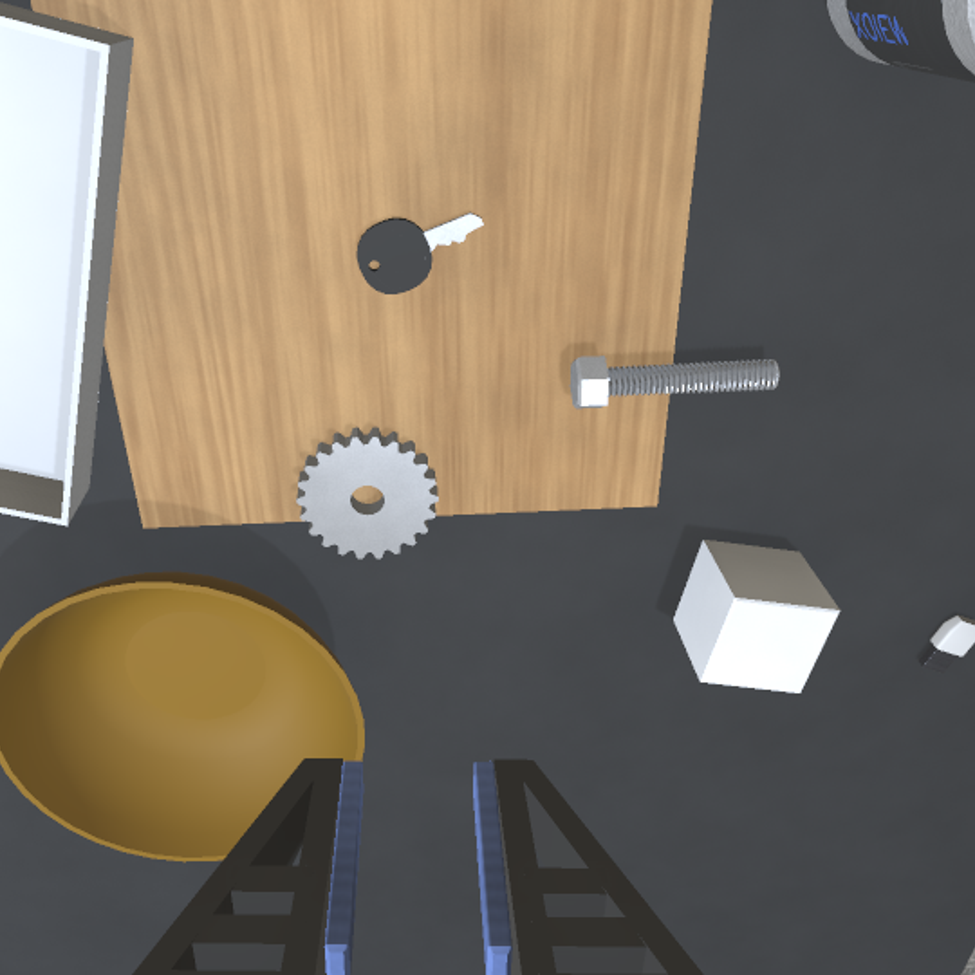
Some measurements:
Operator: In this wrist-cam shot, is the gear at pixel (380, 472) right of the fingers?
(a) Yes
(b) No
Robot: b
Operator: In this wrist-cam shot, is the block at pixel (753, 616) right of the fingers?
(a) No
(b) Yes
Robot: b
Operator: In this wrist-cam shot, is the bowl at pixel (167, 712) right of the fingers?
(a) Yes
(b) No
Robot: b
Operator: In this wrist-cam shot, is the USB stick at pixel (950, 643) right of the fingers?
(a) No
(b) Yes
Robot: b
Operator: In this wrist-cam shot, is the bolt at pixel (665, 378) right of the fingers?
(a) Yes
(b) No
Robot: a
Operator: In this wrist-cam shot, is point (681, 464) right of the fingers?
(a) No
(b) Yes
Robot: b
